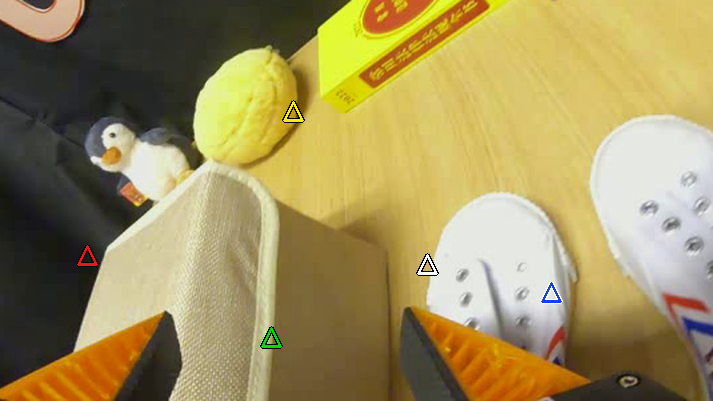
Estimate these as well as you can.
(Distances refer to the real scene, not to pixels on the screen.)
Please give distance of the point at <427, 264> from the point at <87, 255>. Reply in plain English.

It's about 111 centimeters.

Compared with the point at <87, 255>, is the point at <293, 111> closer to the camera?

yes

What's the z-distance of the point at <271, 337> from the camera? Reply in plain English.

Its depth is about 22 centimeters.

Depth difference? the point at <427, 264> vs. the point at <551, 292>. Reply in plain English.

Just about 11 centimeters.

